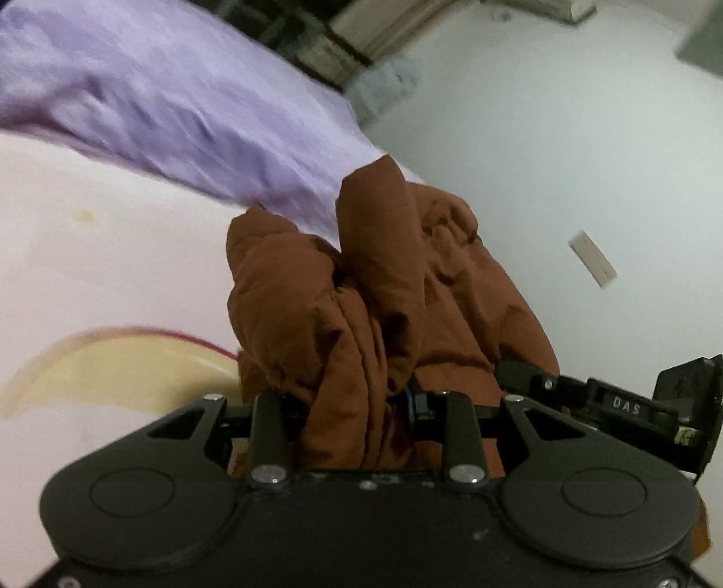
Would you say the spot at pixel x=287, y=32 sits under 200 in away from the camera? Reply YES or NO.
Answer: YES.
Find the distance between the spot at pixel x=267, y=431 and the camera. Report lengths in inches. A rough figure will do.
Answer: 3
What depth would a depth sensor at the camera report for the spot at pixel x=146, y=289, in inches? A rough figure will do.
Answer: 10
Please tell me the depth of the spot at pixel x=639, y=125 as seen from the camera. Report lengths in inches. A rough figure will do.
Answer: 41
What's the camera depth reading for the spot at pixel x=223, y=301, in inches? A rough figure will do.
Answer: 12
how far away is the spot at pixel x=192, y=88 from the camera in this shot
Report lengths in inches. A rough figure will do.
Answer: 15
